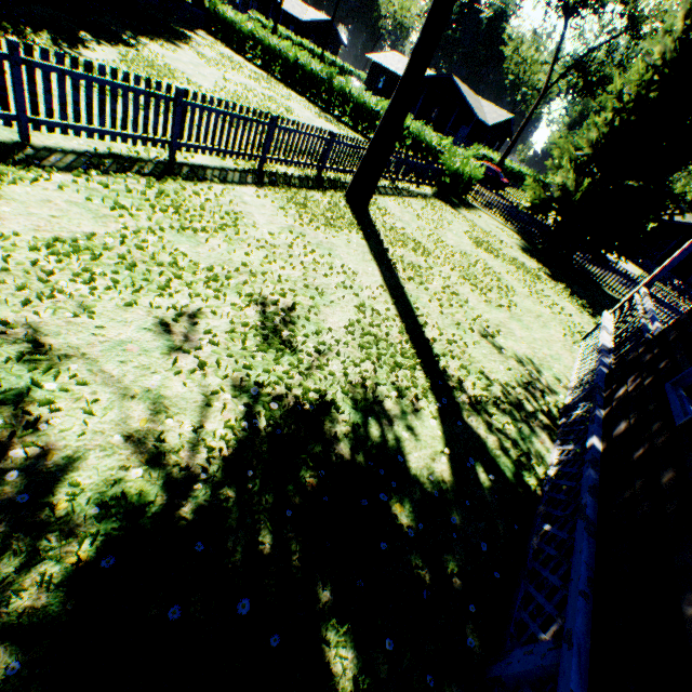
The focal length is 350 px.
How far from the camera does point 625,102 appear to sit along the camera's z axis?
15.1 m

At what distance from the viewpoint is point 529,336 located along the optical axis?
8.95 metres

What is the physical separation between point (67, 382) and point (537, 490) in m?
5.73

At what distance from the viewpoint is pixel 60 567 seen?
2.29 metres

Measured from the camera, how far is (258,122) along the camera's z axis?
8547mm

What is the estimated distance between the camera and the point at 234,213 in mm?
6934

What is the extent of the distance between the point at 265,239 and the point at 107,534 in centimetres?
543

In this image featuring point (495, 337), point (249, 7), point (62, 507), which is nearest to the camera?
point (62, 507)

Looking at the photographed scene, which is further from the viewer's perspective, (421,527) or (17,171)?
(17,171)

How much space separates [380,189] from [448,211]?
422 centimetres

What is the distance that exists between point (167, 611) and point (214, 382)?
2.07 m

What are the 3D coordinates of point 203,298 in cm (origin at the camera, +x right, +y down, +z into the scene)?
(-193, -64, 471)

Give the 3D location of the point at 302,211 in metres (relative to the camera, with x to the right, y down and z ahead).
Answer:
(-1.07, -3.29, 8.45)

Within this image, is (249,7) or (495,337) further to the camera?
(249,7)

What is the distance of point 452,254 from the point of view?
11.2 metres

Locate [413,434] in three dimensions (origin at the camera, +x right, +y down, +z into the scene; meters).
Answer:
(0.90, 1.17, 4.59)

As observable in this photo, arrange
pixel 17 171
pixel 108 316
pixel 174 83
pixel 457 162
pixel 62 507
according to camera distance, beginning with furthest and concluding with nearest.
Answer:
pixel 457 162, pixel 174 83, pixel 17 171, pixel 108 316, pixel 62 507

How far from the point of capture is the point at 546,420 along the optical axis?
6.29 meters

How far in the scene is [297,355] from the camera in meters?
4.71

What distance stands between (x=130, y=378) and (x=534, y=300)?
39.2 feet

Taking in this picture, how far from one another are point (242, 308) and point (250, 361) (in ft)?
3.29

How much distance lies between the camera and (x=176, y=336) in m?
4.10

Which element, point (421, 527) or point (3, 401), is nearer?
point (3, 401)
